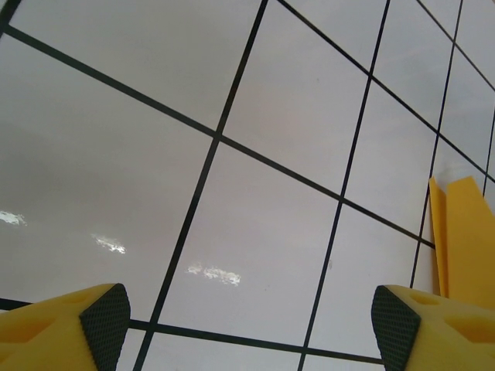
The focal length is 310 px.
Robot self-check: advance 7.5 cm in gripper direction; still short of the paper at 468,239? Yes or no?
yes
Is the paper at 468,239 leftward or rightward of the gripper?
right
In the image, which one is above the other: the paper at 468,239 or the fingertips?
the paper at 468,239
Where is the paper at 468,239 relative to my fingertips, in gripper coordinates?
right: 18.6 cm, down: 8.1 cm, forward: 14.2 cm
